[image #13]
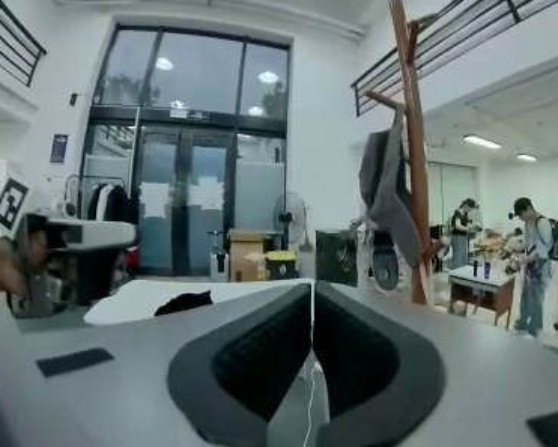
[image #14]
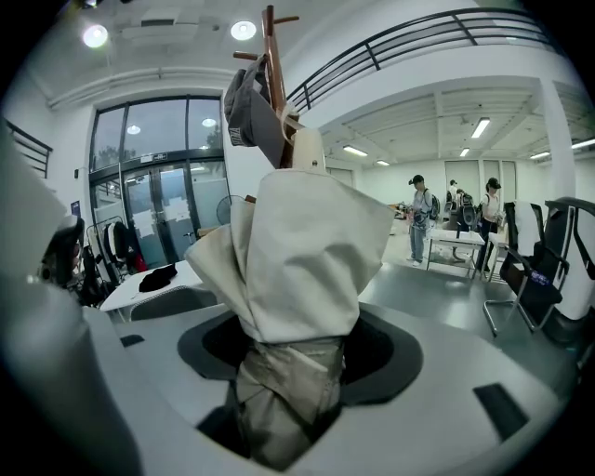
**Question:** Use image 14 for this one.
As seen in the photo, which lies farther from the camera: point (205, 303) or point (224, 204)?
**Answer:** Point (224, 204).

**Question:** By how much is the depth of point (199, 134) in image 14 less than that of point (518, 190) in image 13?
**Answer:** 4.2 feet.

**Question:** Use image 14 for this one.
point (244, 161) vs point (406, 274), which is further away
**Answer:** Point (244, 161).

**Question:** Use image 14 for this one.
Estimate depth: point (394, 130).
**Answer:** Around 7.8 feet.

